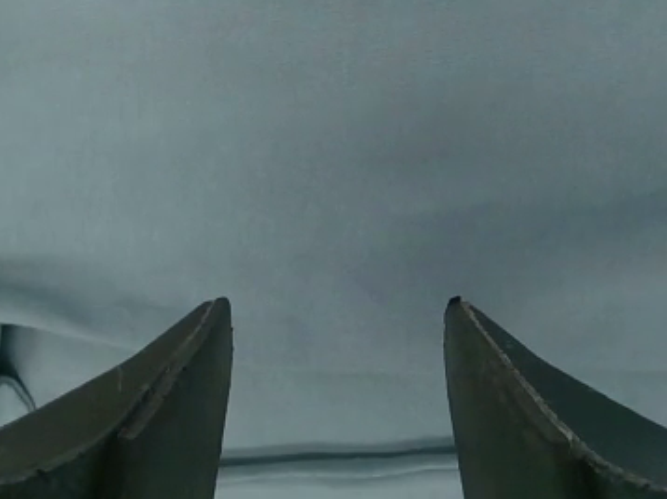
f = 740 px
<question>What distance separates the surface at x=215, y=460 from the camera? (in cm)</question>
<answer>13.0</answer>
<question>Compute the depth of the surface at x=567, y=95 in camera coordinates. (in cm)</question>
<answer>17.6</answer>
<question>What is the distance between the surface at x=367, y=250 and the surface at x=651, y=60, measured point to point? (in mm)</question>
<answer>85</answer>
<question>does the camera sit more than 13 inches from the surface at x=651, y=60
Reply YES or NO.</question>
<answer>NO</answer>
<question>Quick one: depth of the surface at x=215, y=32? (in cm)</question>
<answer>18.8</answer>
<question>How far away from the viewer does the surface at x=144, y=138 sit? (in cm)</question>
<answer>20.4</answer>
